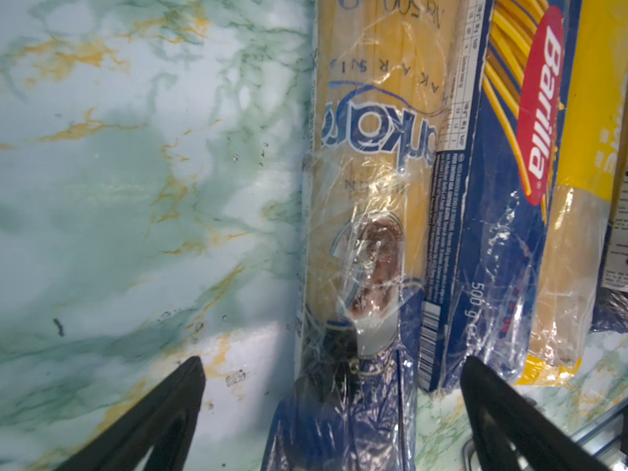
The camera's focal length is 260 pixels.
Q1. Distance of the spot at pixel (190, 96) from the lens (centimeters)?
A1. 11 cm

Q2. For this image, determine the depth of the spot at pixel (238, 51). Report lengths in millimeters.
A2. 108 mm

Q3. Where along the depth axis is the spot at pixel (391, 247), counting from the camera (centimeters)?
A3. 11 cm

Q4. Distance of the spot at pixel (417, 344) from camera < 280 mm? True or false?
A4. True

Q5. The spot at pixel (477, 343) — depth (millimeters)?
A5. 117 mm

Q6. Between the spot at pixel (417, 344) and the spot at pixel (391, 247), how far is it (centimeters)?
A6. 5 cm

